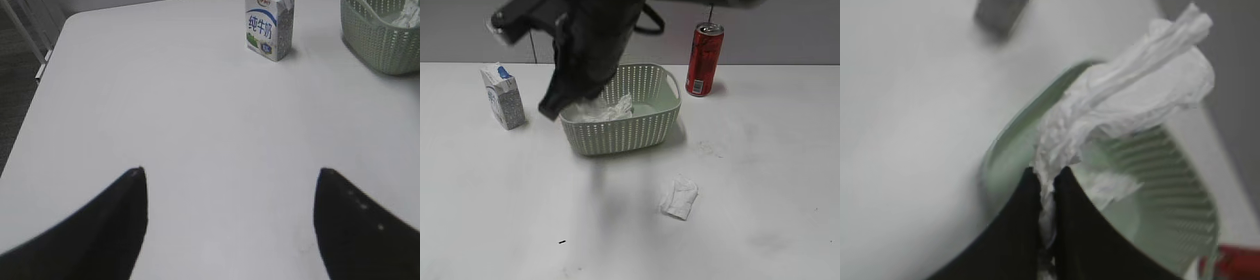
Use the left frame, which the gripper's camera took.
By how much should the gripper move forward to bring its tips level with the basket near [389, 43]?
Answer: 31.2 centimetres
Looking at the gripper, is the basket near [389, 43] off to its left or its right?
Answer: Right
